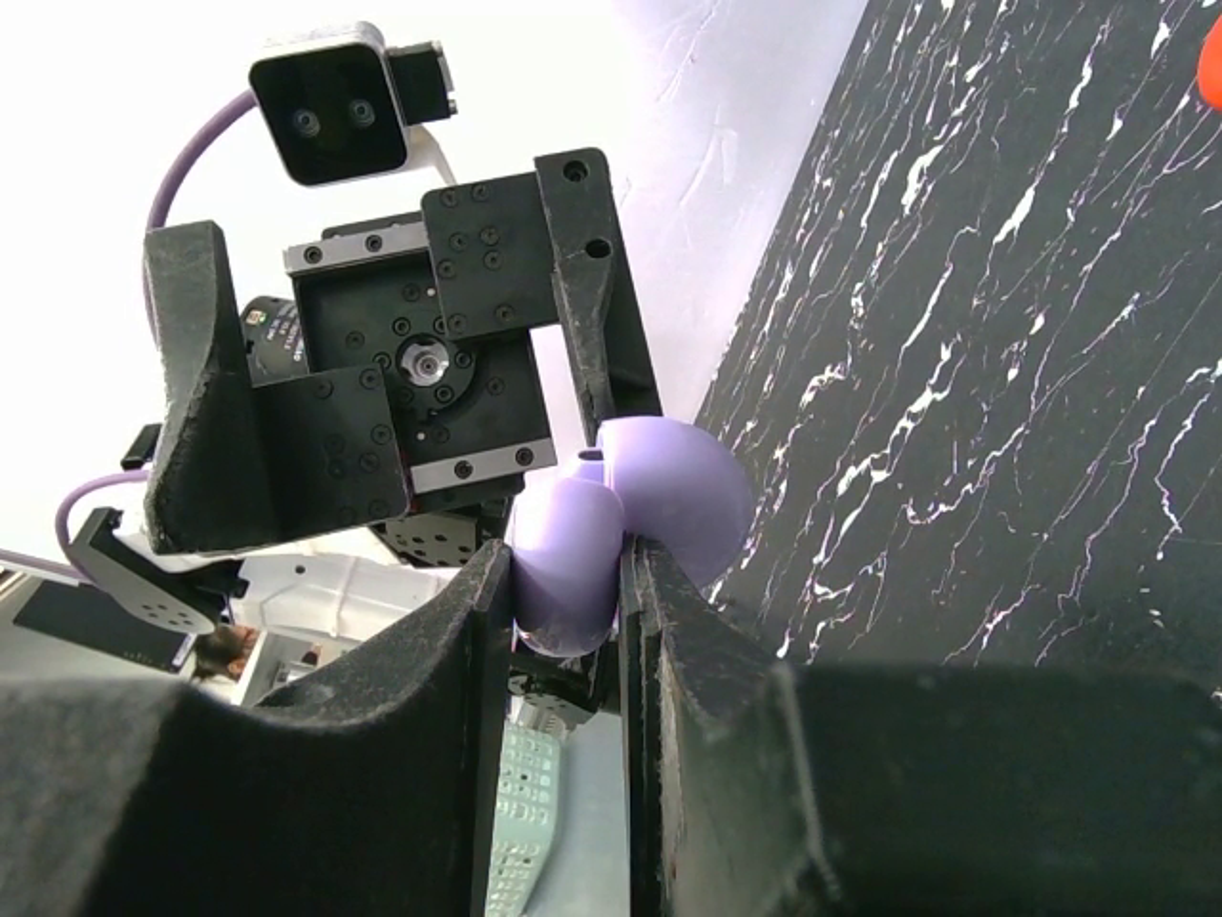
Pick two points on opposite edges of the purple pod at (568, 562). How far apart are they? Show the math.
Actual span ≈ 3.3 cm
Edge pixels: (568, 478), (568, 656)
Span in the image = 656 - 478 = 178 px
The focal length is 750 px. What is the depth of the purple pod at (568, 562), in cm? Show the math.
Distance from the camera = focal length * actual span / span in the image = 750 * 3.3 / 178 = 13.9 cm
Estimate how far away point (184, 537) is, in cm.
15.9
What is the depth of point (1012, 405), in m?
0.313
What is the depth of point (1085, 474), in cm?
26.4
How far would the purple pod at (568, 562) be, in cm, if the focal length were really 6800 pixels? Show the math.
Distance from the camera = focal length * actual span / span in the image = 6800 * 3.3 / 178 = 126.1 cm
